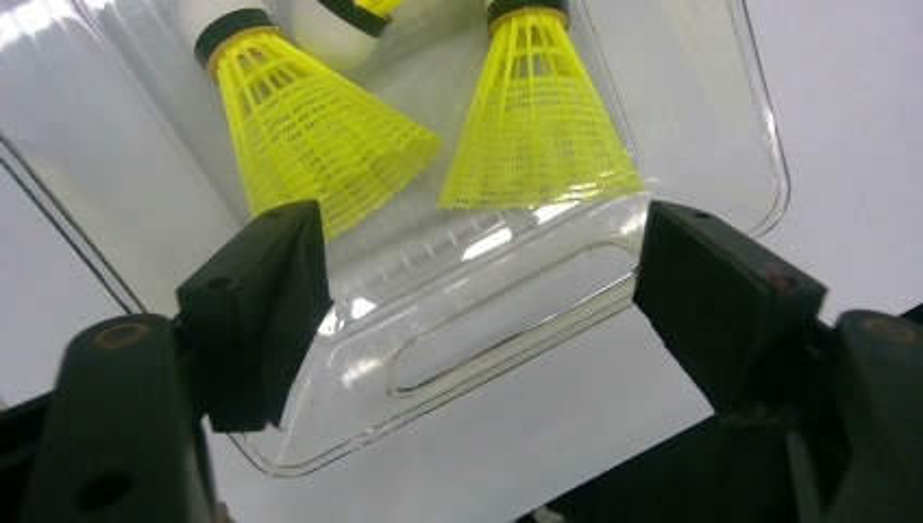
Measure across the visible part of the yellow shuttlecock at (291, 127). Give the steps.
Real size: about 4.2 cm
Endpoints: (246, 191), (333, 71)
Size in the image = sqrt((333 - 246)^2 + (191 - 71)^2) = 148 px
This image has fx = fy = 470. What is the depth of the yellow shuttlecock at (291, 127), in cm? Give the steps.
Distance from the camera = focal length * real size / size in the image = 470 * 4.2 / 148 = 13.3 cm
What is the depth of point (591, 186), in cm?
13.7
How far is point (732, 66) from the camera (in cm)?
18.7
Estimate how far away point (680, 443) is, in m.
0.280
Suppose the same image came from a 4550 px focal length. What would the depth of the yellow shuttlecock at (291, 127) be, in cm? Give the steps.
Distance from the camera = focal length * real size / size in the image = 4550 * 4.2 / 148 = 129.1 cm
